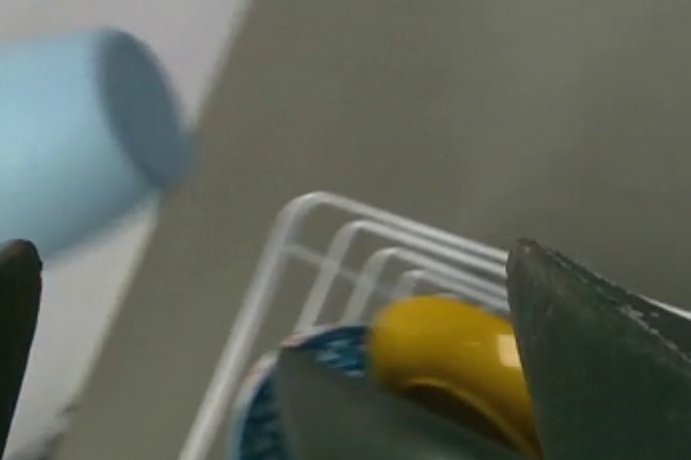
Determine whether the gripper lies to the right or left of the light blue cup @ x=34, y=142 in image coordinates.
Right
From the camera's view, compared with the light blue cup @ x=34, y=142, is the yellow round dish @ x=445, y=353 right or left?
Right
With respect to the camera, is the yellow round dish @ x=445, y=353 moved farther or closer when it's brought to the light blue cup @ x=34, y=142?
Closer
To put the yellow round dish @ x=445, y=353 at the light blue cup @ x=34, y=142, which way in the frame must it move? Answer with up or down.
Up
